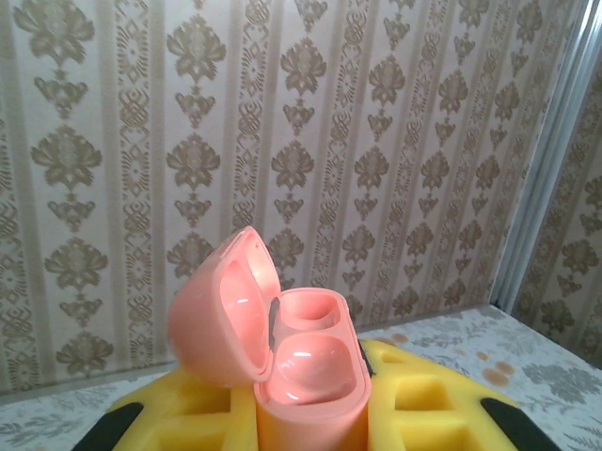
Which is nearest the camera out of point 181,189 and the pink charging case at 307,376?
The pink charging case at 307,376.
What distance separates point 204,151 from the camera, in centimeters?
Approximately 48.0 cm.
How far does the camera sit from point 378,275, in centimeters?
Approximately 69.0 cm.
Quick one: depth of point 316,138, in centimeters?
Approximately 54.1 cm.
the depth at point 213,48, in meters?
Approximately 0.442 m.
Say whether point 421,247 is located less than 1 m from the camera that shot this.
Yes.
